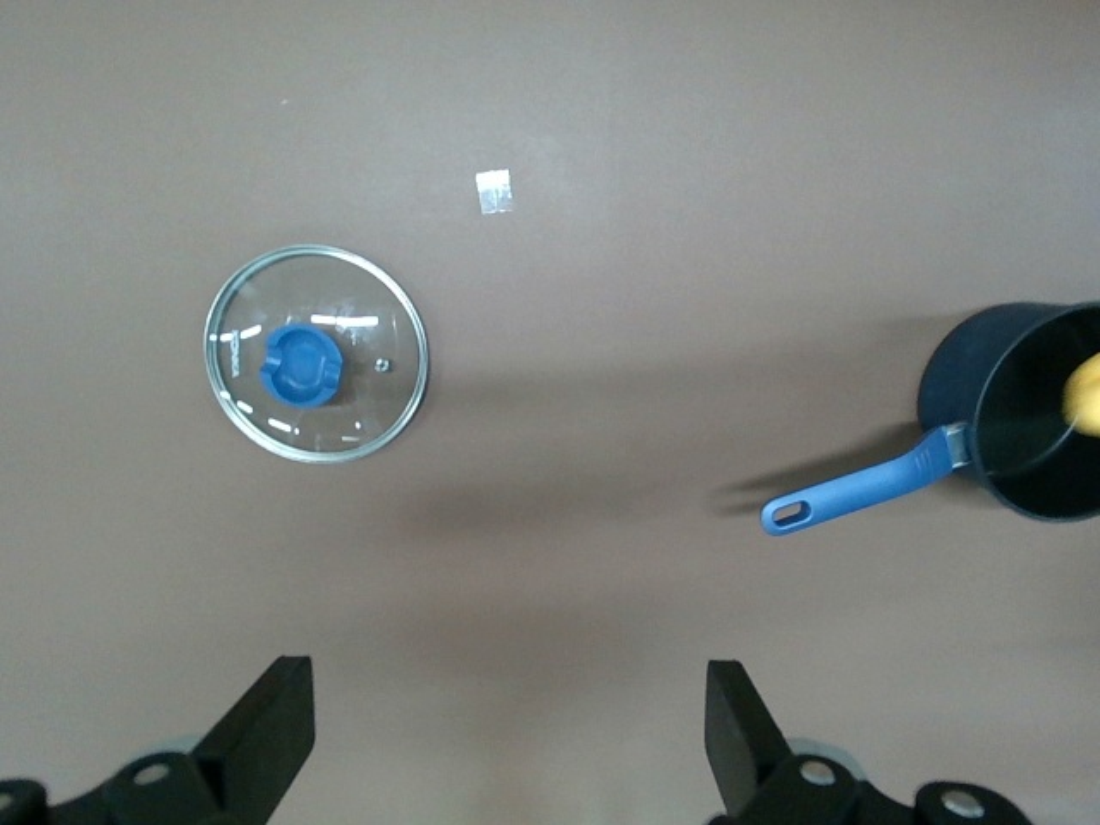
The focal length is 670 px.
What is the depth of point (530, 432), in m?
0.550
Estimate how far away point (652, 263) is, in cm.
52.3
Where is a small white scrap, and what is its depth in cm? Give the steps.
Location: (494, 193)
Opposite edges: (491, 170), (498, 214)
Span in the image = sqrt((498 - 491)^2 + (214 - 170)^2) = 45 px
Physical span ≈ 3.3 cm
Distance from the camera = focal length * physical span / span in the image = 670 * 3.3 / 45 = 49.1 cm
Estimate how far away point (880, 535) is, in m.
0.594
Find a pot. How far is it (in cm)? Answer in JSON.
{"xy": [1026, 415], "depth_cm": 57.0}
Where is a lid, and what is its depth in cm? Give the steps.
Location: (317, 378)
Opposite edges: (207, 354), (425, 354)
Span in the image = 425 - 207 = 218 px
Physical span ≈ 16.7 cm
Distance from the camera = focal length * physical span / span in the image = 670 * 16.7 / 218 = 51.3 cm
